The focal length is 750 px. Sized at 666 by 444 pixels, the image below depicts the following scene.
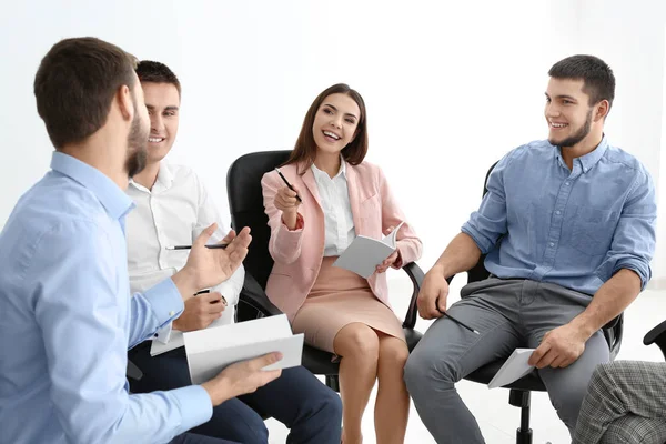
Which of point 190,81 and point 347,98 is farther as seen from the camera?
point 190,81

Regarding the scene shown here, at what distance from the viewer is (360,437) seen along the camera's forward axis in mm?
2326

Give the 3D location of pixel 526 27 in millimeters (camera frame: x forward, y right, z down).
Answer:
(5285, 1364, -1372)

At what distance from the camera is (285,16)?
4.61 metres

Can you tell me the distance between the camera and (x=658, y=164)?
16.1ft

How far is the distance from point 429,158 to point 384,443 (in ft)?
10.4

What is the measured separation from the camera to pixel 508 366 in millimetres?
2029

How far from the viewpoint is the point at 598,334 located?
2232 millimetres

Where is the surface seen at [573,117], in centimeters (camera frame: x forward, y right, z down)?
(246, 79, -34)

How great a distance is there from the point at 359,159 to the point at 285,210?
1.64 feet

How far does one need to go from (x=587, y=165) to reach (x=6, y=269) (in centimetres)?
188

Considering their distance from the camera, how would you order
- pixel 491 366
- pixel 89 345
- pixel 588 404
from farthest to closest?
1. pixel 491 366
2. pixel 588 404
3. pixel 89 345

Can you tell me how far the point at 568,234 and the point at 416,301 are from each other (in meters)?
0.54

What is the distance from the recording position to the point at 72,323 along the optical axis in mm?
1152

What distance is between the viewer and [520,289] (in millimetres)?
2416

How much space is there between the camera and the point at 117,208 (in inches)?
52.2

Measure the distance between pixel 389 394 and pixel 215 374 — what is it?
848 mm

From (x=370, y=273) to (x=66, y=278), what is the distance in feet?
4.66

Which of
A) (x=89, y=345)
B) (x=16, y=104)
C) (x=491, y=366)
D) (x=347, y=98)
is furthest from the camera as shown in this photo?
(x=16, y=104)

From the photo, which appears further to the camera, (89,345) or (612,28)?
(612,28)

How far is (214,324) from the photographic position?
86.4 inches

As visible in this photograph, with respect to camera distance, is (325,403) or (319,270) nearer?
(325,403)

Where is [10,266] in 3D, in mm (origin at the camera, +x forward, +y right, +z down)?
(1194, -513, 72)
